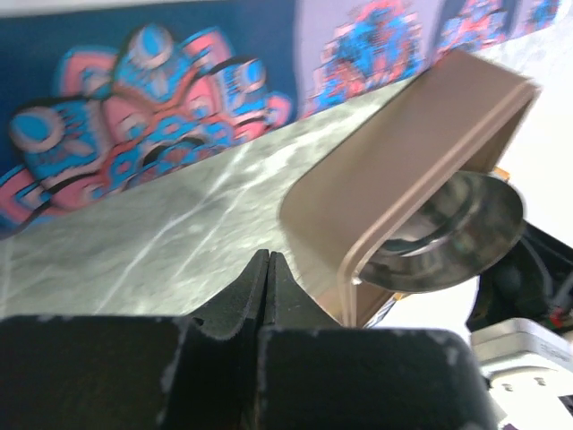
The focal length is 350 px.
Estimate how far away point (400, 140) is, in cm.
20.7
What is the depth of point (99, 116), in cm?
9.9
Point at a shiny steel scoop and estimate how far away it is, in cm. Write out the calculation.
Pixel: (470, 223)
Edge pixels: (400, 291), (508, 185)
Span in pixels = √((508 − 400)² + (291 − 185)²) = 151 px
Actual span ≈ 11.8 cm
Depth = focal length × actual span ÷ span in pixels = 350 × 11.8 ÷ 151 = 27.4 cm
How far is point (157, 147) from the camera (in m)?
0.115
